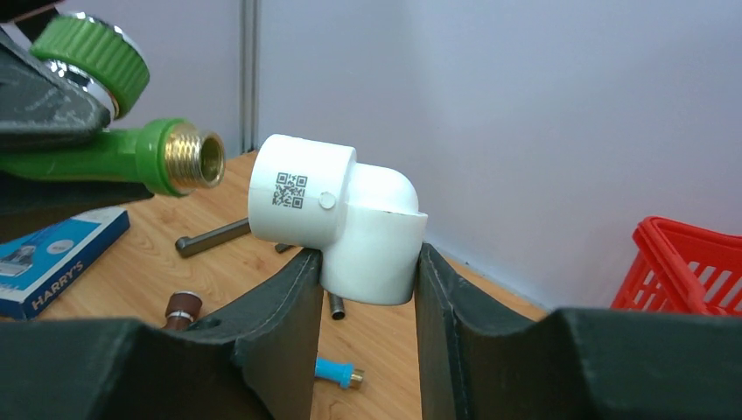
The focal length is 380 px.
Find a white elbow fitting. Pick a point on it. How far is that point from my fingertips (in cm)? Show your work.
Where the fingertips would meet: at (352, 253), depth ≈ 14.9 cm
White elbow fitting: at (331, 205), depth ≈ 11.3 cm
Ahead = object depth − fingertip depth = 11.3 − 14.9 = -3.6 cm
Right of the fingertips ≈ -0.5 cm
Down from the fingertips ≈ -1.9 cm
Distance = √(ahead² + right² + down²) = √((-3.6)² + (-0.5)² + (-1.9)²) = 4.1 cm
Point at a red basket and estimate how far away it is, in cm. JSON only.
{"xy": [683, 280], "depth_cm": 30.1}
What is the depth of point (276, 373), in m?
0.074
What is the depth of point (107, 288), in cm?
48.1
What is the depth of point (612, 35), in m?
0.446
